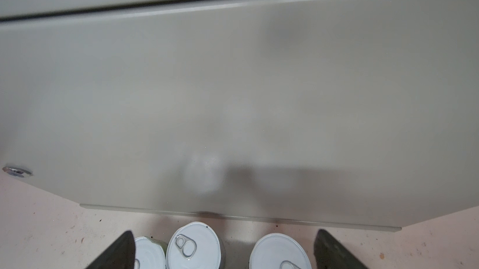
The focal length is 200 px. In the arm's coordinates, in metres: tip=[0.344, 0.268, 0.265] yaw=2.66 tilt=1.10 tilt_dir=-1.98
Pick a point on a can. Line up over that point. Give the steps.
Can: at (280, 264)
Going straight down, the gripper lands at: (244, 267)
Error right in the image: about 0.047 m
Error up in the image: about 0.000 m
Image right, in the arm's axes = (cos(yaw), sin(yaw)) = (cos(2.66), sin(2.66)) = (-0.886, 0.463)
Image up, in the arm's axes = (-sin(yaw), cos(yaw)) = (-0.463, -0.886)
Move = error right * image right + error up * image up = 0.047 * (-0.886, 0.463) + 0.000 * (-0.463, -0.886) = (-0.042, 0.022) m
Target = tip + move = (0.344, 0.268) + (-0.042, 0.022) = (0.302, 0.290) m
Distance to move = sqrt((-0.042)^2 + 0.022^2) = 0.047 m
Already lined up (within 0.02 m)? 0.047 >= 0.02, so no
